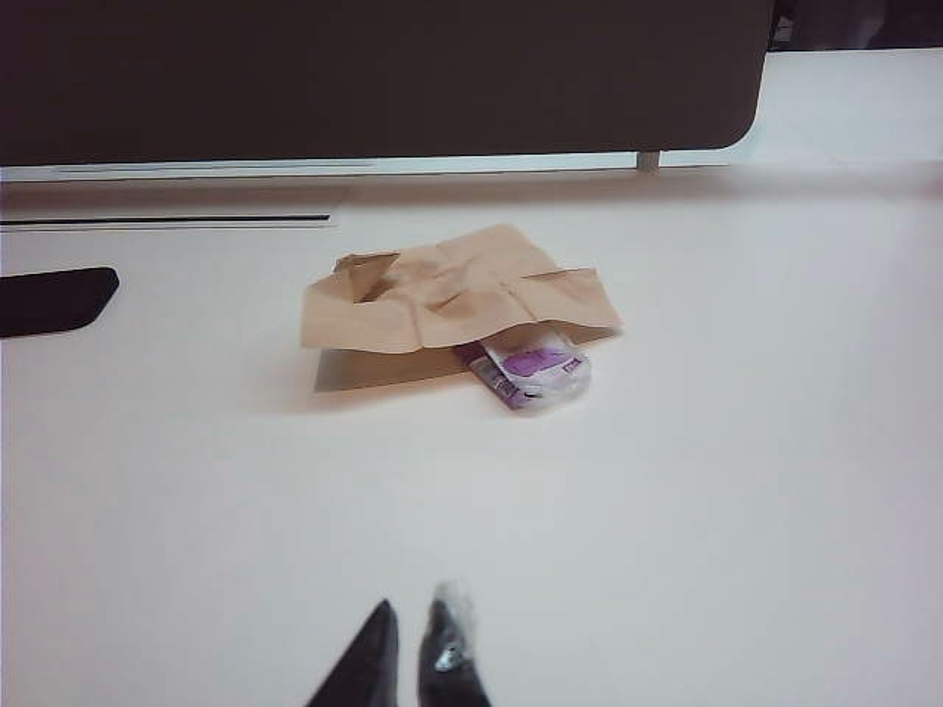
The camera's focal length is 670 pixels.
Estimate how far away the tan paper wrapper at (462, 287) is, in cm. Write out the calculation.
True size ~ 19.3 cm
Opposite edges: (304, 307), (595, 271)
Size in pixels = sqrt((595 - 304)**2 + (307 - 271)**2) = 293 px
Distance from the camera = focal length * true size / size in pixels = 670 * 19.3 / 293 = 44.1 cm
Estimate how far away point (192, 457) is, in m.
0.35
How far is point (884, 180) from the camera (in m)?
0.67
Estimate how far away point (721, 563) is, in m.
0.28
